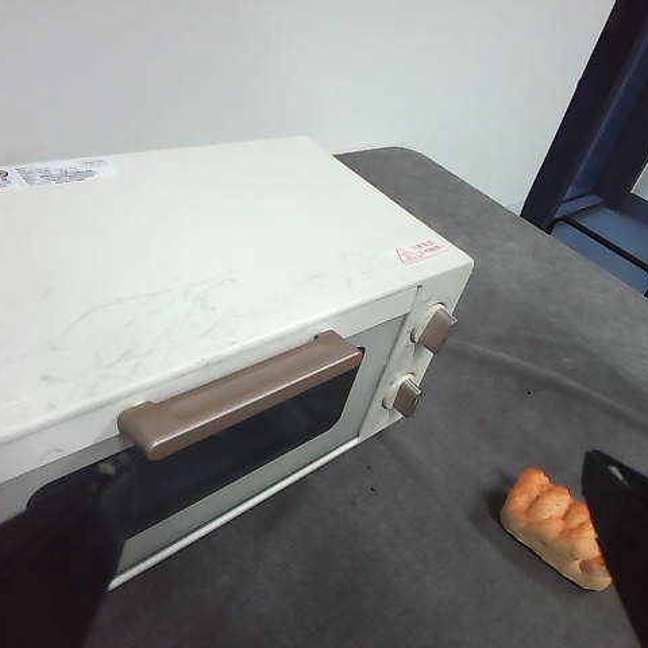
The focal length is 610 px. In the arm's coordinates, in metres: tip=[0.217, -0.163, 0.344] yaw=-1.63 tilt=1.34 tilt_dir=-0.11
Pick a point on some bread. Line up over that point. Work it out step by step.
Bread: at (542, 516)
Spot straight below the gripper: below the picture
Error right in the picture ≈ 0.212 m
Error up in the picture ≈ 0.246 m
Picture right, in the arm's axes = (cos(yaw), sin(yaw)) = (cos(-1.63), sin(-1.63)) = (-0.059, -0.998)
Picture up, in the arm's axes = (-sin(yaw), cos(yaw)) = (0.998, -0.059)
Move = error right · picture right + error up · picture up = 0.212 · (-0.059, -0.998) + 0.246 · (0.998, -0.059) = (0.233, -0.226) m
Goal = tip + move = (0.217, -0.163) + (0.233, -0.226) = (0.450, -0.389) m
Distance to move = √(0.233² + (-0.226)²) = 0.325 m
Lined up already (within 0.02 m)? 0.325 ≥ 0.02, so no
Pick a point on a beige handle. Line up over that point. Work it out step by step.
Beige handle: at (166, 425)
Spot straight below the gripper: below the picture
Error right in the picture ≈ -0.066 m
Error up in the picture ≈ 0.123 m
Picture right, in the arm's axes = (cos(yaw), sin(yaw)) = (cos(-1.63), sin(-1.63)) = (-0.059, -0.998)
Picture up, in the arm's axes = (-sin(yaw), cos(yaw)) = (0.998, -0.059)
Move = error right · picture right + error up · picture up = -0.066 · (-0.059, -0.998) + 0.123 · (0.998, -0.059) = (0.127, 0.059) m
Goal = tip + move = (0.217, -0.163) + (0.127, 0.059) = (0.344, -0.104) m
Distance to move = √(0.127² + 0.059²) = 0.140 m
Lined up already (within 0.02 m)? 0.140 ≥ 0.02, so no
